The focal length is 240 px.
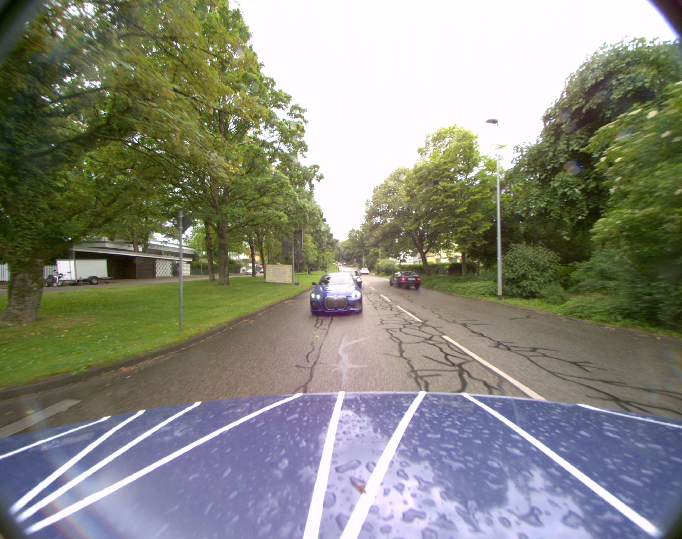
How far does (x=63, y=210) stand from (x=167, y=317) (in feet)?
15.5

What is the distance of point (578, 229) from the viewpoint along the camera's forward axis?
12951 millimetres

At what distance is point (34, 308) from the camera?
601 cm

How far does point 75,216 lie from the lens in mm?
7553

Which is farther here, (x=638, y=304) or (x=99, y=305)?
(x=99, y=305)

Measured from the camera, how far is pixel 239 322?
304 inches

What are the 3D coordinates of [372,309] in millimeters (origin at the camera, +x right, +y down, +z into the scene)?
(1240, 1530, 9820)

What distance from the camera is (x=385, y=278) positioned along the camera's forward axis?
36.6 metres

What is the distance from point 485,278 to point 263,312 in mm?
13223

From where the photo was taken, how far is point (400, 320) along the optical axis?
7.62 meters

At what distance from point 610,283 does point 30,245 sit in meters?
16.2

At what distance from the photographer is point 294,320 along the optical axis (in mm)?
8231

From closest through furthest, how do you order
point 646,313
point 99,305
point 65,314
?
point 646,313 < point 65,314 < point 99,305

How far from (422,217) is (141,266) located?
34.8 meters

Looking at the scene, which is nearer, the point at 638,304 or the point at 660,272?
the point at 660,272

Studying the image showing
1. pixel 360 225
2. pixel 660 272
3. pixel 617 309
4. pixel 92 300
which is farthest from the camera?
pixel 360 225

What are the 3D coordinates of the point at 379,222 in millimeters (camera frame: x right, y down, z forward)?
(4380, -5842, 28109)

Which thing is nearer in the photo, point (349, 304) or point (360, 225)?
point (349, 304)

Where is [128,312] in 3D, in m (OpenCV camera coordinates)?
(-7.74, 1.45, 8.66)

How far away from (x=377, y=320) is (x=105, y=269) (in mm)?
25591

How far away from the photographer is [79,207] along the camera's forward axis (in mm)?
7949

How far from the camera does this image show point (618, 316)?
644 centimetres

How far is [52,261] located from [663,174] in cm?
1504
